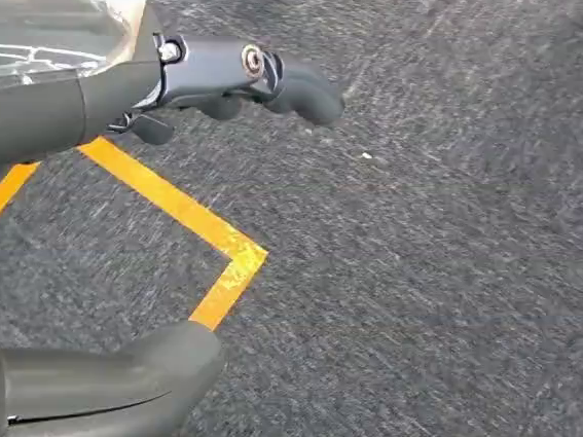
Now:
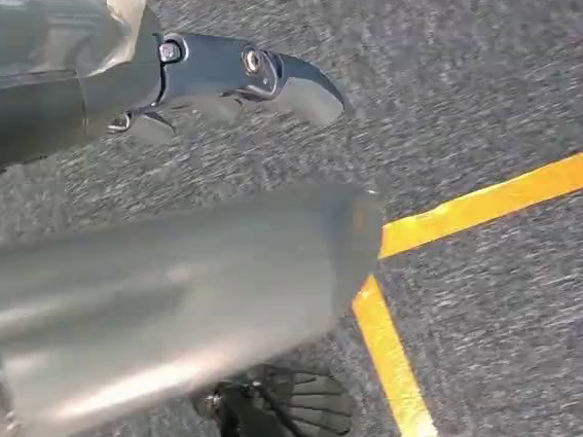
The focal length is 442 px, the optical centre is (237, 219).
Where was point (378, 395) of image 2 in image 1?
out of view
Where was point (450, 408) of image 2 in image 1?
out of view
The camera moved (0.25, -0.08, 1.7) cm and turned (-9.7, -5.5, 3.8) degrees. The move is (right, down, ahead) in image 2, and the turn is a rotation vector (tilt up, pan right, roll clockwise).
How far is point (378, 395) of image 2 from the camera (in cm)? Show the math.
In image 1: out of view, so can't triangulate
Estimated depth ≈ 48.5 cm
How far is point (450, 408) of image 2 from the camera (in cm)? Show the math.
In image 1: out of view, so can't triangulate
Estimated depth ≈ 46.9 cm
